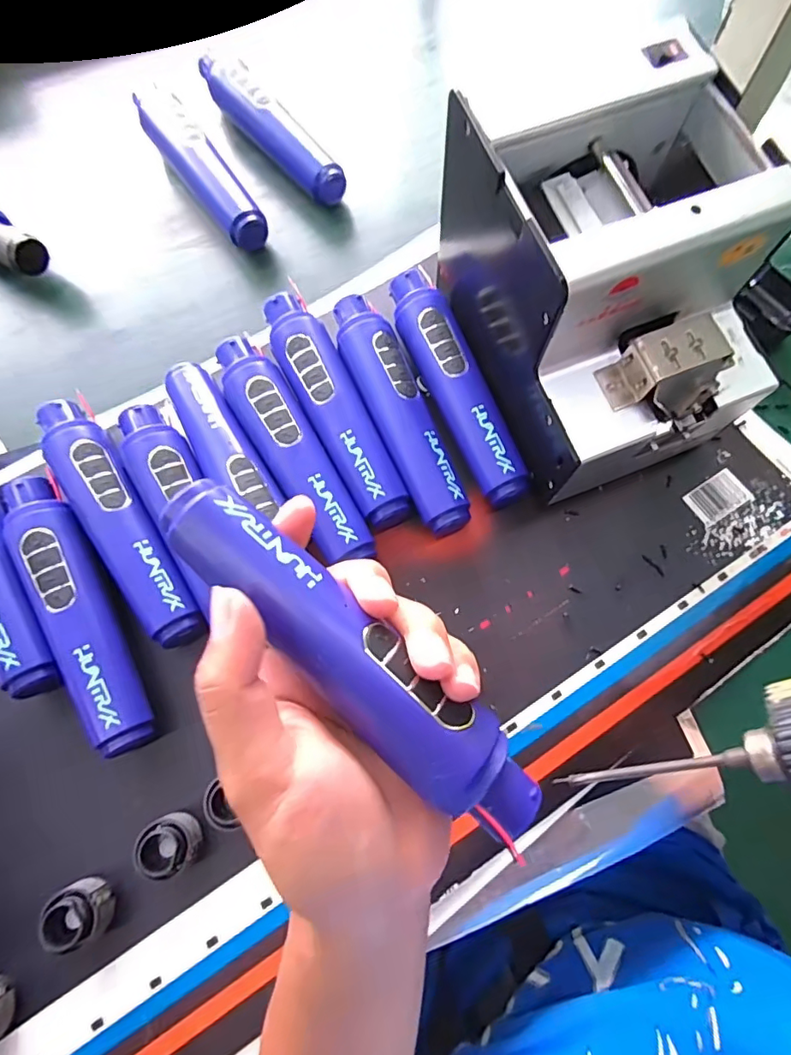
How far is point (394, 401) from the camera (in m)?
0.327
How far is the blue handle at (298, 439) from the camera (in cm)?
33.6
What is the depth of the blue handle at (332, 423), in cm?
34.5
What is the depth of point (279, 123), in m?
0.406
